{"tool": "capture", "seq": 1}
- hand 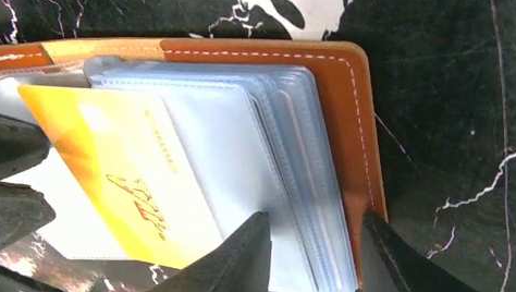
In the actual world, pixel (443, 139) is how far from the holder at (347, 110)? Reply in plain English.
They're about 2.6 centimetres apart.
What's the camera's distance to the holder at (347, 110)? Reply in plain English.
I'd estimate 12.2 centimetres.
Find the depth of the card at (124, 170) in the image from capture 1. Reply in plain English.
Depth: 16.3 centimetres.
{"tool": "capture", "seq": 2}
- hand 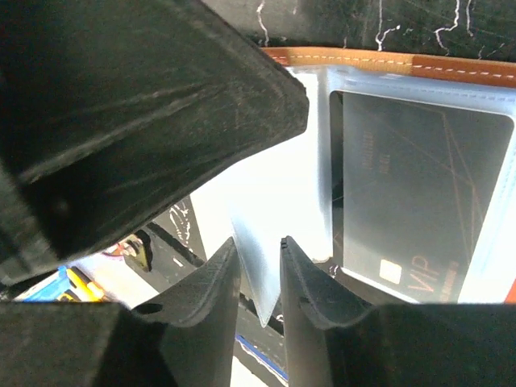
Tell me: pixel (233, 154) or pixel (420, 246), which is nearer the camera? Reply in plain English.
Looks like pixel (233, 154).
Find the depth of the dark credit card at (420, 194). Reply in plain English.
The depth is 12.3 centimetres.
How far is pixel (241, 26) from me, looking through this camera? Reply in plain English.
Approximately 14.0 centimetres.
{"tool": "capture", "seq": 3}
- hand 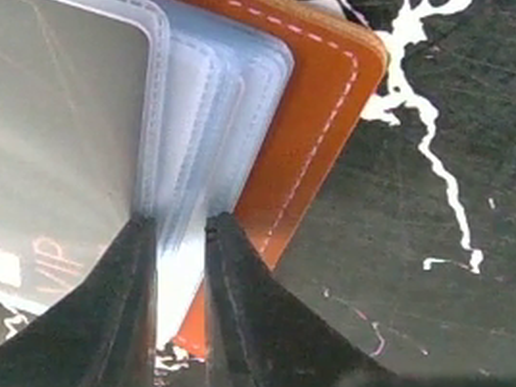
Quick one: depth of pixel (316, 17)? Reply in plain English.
Maybe 11.6 centimetres.
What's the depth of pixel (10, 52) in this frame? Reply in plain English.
Roughly 12.7 centimetres.
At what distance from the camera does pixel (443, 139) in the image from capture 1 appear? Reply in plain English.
That's 11.9 centimetres.
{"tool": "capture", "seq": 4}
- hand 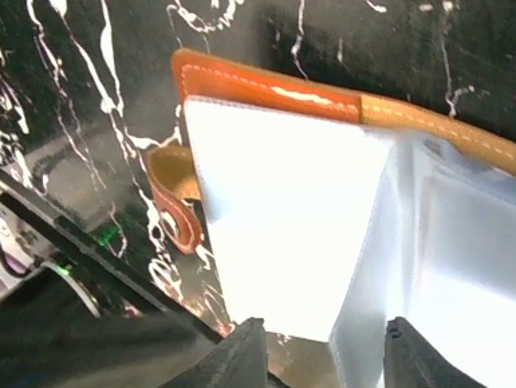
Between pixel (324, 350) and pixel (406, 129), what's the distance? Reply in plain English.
14.4 centimetres
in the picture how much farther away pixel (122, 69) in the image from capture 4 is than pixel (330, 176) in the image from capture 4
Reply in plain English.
I'd say 7.5 centimetres.
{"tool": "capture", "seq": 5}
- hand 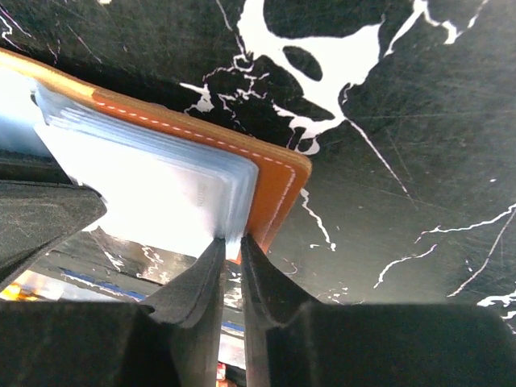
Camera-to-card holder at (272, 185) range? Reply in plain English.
The depth is 10.4 centimetres.
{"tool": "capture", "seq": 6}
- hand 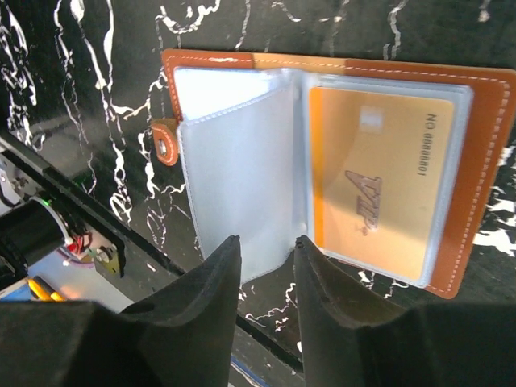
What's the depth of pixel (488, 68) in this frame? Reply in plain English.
Around 10.8 centimetres.
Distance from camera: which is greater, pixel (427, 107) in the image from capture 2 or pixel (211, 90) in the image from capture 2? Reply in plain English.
Looks like pixel (427, 107) in the image from capture 2.
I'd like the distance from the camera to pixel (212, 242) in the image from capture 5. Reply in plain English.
Close to 13.5 centimetres.
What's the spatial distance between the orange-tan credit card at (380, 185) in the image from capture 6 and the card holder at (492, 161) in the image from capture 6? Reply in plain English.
Looks like 4.1 centimetres.
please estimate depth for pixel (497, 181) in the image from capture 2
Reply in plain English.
The camera is 10.5 centimetres from pixel (497, 181) in the image from capture 2.
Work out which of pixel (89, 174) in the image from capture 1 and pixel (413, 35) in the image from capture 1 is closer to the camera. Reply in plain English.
Going with pixel (413, 35) in the image from capture 1.
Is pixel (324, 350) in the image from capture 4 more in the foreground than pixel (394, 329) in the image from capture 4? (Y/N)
N.
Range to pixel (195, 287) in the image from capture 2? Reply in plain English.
Its depth is about 8.9 centimetres.
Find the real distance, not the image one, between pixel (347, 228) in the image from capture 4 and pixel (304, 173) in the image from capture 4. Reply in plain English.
Estimated: 2.1 centimetres.
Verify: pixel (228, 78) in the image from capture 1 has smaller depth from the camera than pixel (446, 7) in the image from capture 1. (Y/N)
N.
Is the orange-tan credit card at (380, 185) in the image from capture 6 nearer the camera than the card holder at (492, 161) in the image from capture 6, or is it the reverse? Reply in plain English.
The card holder is nearer the lens.
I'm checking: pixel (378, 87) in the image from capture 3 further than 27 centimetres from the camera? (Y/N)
N.
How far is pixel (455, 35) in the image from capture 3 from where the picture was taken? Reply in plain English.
Pixel (455, 35) in the image from capture 3 sits about 11.8 centimetres away.
